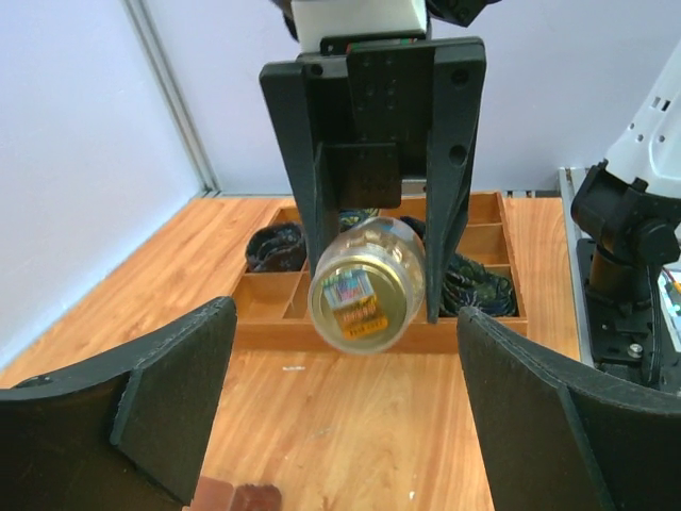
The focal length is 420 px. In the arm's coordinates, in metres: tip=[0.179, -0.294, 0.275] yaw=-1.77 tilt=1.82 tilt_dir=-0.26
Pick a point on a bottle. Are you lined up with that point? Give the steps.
Bottle: pixel (367, 286)
Spot straight below the gripper: (351, 334)
Gap right in the image ≈ 0.008 m
Gap up in the image ≈ 0.009 m
Image right, in the arm's axes = (cos(yaw), sin(yaw)) = (cos(-1.77), sin(-1.77)) = (-0.198, -0.980)
Image up, in the arm's axes = (-sin(yaw), cos(yaw)) = (0.980, -0.198)
Move = gap right × image right + gap up × image up = 0.008 × (-0.198, -0.980) + 0.009 × (0.980, -0.198) = (0.007, -0.010) m
New position = tip + move = (0.179, -0.294) + (0.007, -0.010) = (0.186, -0.304) m
Distance to move = √(0.007² + (-0.010)²) = 0.012 m
Lined up (within 0.02 m)? 0.012 < 0.02, so yes
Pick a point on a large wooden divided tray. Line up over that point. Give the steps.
Large wooden divided tray: pixel (270, 300)
Spot straight below the gripper: (351, 334)
Gap right in the image ≈ -0.161 m
Gap up in the image ≈ 0.313 m
Image right, in the arm's axes = (cos(yaw), sin(yaw)) = (cos(-1.77), sin(-1.77)) = (-0.198, -0.980)
Image up, in the arm's axes = (-sin(yaw), cos(yaw)) = (0.980, -0.198)
Move = gap right × image right + gap up × image up = -0.161 × (-0.198, -0.980) + 0.313 × (0.980, -0.198) = (0.339, 0.096) m
New position = tip + move = (0.179, -0.294) + (0.339, 0.096) = (0.518, -0.198) m
Distance to move = √(0.339² + 0.096²) = 0.352 m
Lined up to begin with (within 0.02 m)? 0.352 ≥ 0.02, so no
